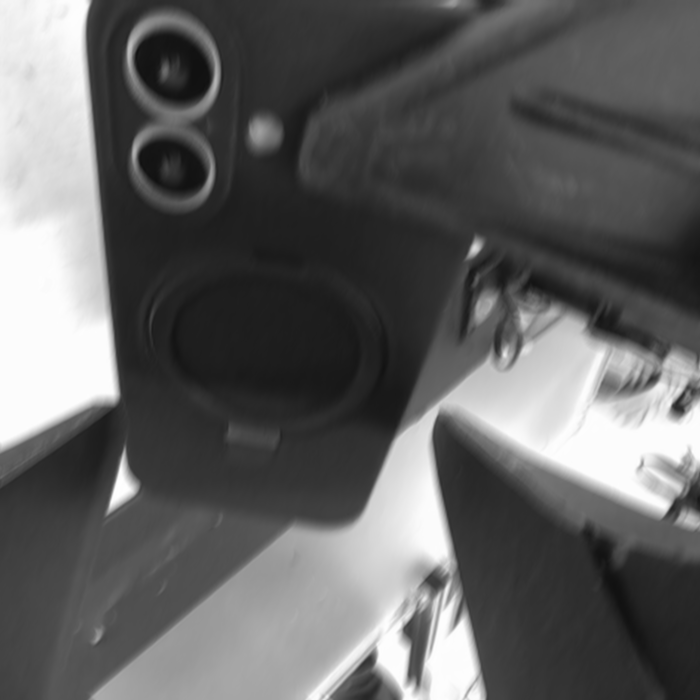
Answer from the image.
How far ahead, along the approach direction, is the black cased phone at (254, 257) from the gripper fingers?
8 mm

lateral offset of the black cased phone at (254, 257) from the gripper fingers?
3 mm left

